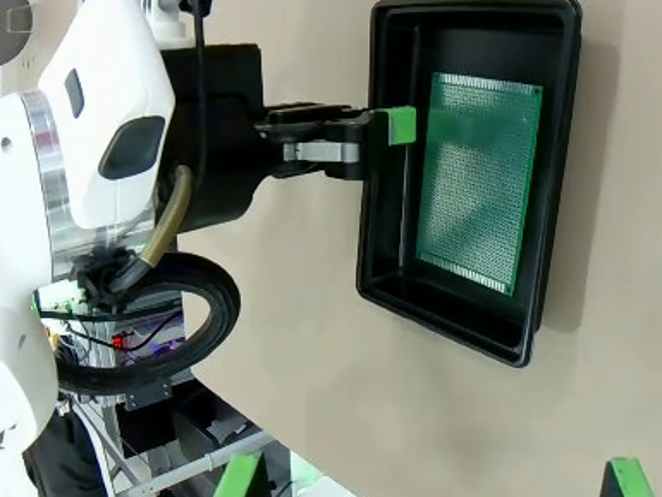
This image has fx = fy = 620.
The BCB length?

Roughly 11.9 centimeters.

From this vantage point, how far off is the BCB?

I'd say 35.3 centimeters.

